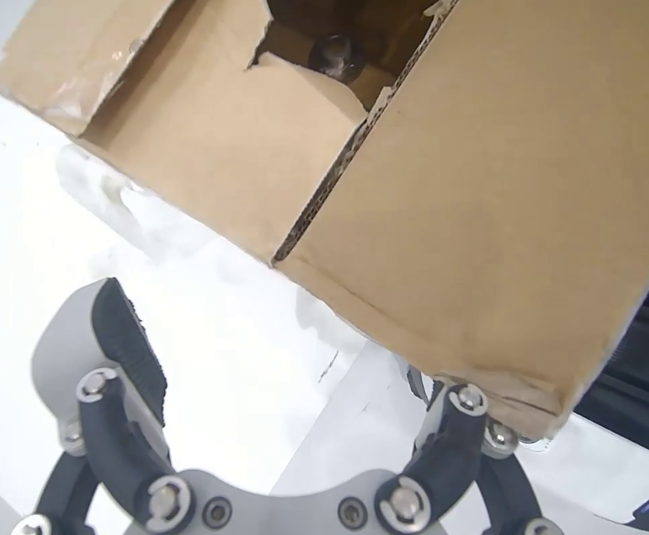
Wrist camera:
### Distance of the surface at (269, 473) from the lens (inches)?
11.8

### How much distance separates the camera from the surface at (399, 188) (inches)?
5.9

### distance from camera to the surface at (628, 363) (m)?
0.536

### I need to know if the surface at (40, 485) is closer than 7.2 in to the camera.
No.

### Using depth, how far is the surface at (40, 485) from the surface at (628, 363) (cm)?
87.0

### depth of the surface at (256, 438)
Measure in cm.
30.4

